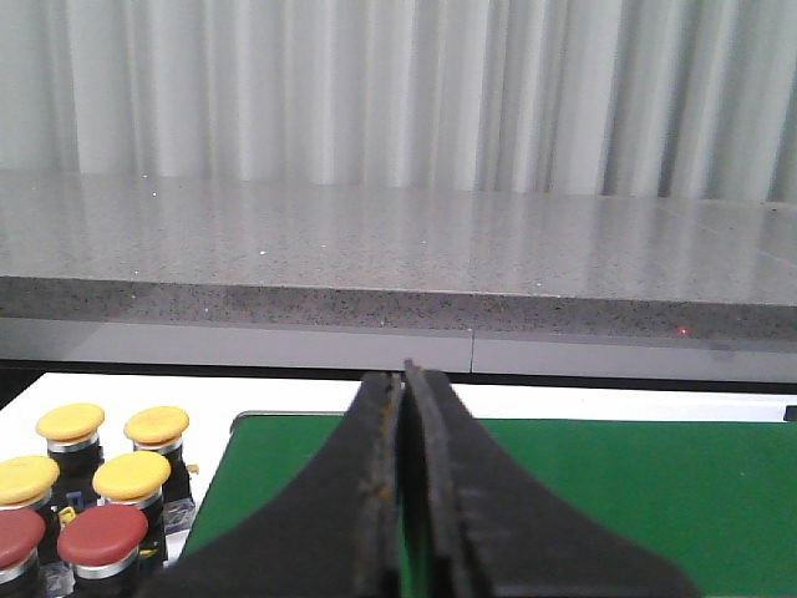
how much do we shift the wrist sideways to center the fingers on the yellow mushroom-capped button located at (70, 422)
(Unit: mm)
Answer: Estimate: 196 mm to the left.
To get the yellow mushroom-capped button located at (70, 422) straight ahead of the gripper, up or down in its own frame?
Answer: The gripper should go down.
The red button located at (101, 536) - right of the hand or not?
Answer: No
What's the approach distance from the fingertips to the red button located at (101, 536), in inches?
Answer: 5.1 in more.
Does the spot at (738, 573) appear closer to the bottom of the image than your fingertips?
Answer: Yes.
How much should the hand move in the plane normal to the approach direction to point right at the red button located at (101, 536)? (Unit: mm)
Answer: Move the gripper 134 mm to the left and 141 mm down.
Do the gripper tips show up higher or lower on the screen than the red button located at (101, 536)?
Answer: In the camera image, the gripper tips appear higher than the red button located at (101, 536).
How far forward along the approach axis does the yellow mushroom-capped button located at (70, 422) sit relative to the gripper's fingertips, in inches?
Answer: 8.9 in ahead.
